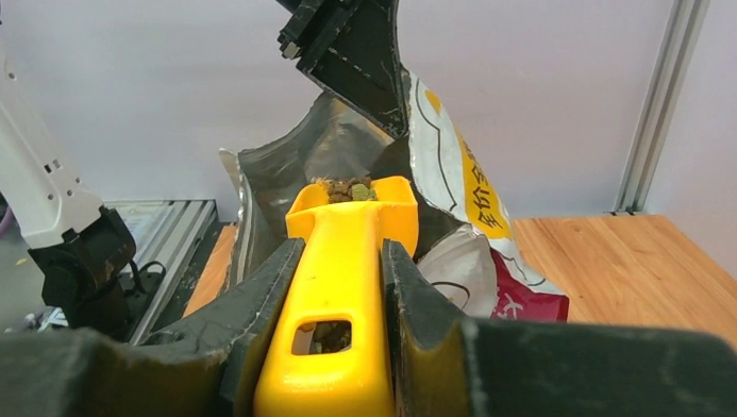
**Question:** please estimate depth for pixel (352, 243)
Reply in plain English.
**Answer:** The camera sees pixel (352, 243) at a depth of 12.5 centimetres.

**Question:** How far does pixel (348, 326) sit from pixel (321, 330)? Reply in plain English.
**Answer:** The direct distance between pixel (321, 330) and pixel (348, 326) works out to 0.5 centimetres.

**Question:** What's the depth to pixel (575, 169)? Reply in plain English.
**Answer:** From the look of it, pixel (575, 169) is 78.4 centimetres from the camera.

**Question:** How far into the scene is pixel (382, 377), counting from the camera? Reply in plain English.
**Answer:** The camera sees pixel (382, 377) at a depth of 7.2 centimetres.

